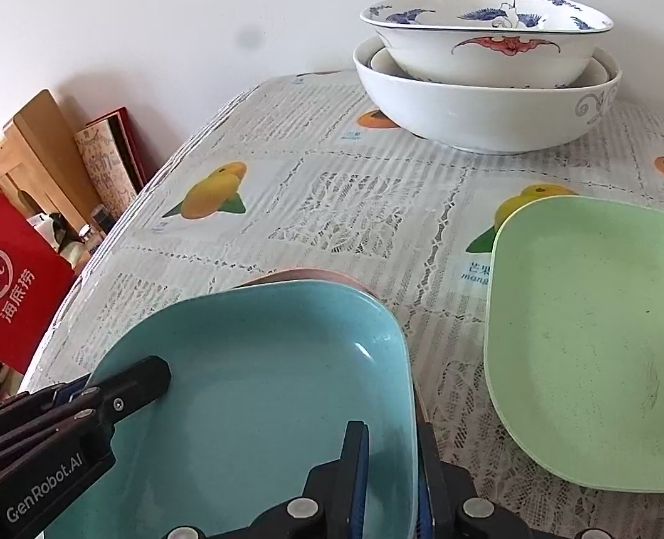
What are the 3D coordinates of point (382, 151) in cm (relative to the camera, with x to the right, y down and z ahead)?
(3.5, -8.9, 27.8)

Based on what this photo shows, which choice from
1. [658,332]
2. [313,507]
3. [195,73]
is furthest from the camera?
[195,73]

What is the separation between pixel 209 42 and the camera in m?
0.448

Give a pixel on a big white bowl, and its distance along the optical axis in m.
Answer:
[478,110], 0.195 m

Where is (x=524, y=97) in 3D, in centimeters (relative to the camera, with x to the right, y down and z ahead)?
(9.8, -9.7, 17.5)

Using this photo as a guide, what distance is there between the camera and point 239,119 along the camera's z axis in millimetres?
390

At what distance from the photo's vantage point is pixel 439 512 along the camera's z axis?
6.5 centimetres

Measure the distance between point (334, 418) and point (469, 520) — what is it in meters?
0.086

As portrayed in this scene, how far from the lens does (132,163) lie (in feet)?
2.074

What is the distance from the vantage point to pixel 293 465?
13.7 centimetres

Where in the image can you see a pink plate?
[308,275]

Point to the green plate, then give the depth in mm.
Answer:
[622, 348], 139 mm

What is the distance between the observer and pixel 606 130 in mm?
248

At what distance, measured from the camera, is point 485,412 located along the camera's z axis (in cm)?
14.2

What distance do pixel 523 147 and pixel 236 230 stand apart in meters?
0.196

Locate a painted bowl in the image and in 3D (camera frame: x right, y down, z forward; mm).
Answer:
(484,45), at (78, -130, 178)

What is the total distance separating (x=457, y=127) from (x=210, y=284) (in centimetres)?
17.7

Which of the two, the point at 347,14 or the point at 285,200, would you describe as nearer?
the point at 285,200

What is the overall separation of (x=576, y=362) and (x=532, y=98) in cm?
14.0

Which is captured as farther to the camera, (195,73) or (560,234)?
(195,73)

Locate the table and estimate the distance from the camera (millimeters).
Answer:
[316, 204], 255 millimeters

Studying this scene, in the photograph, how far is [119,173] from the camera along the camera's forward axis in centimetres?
63.2
